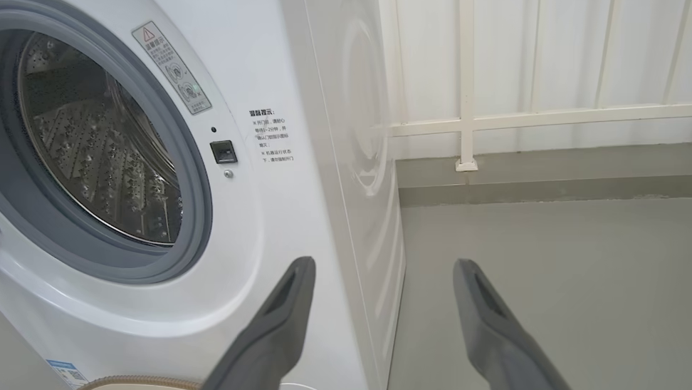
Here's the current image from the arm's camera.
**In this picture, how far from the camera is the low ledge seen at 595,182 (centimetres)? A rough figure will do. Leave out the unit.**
99

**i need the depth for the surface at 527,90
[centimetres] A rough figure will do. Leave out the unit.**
107

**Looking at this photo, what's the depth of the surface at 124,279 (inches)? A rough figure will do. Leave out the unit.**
19

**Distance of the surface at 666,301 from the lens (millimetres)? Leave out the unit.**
622

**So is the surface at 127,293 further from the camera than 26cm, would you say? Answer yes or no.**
Yes.

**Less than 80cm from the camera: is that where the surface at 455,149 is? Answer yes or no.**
No.

